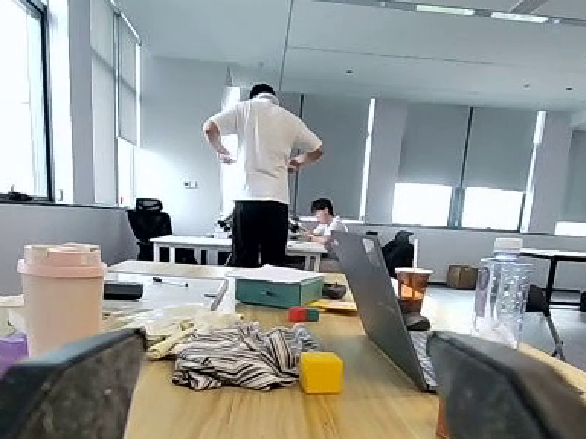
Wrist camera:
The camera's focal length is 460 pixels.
Tell me whether pixel (293, 323) is closer to the camera than pixel (12, 345).
no
Tell me whether pixel (167, 322) is closer to the camera than pixel (493, 352).
no
Tell me whether pixel (315, 305) is closer to the camera than pixel (255, 403).
no
Estimate the camera's range to pixel (159, 368).
612 millimeters
distance pixel (315, 305) and pixel (293, 323)
168 millimeters
I'd like to know the distance between pixel (167, 322) and pixel (255, 403).
282 millimeters
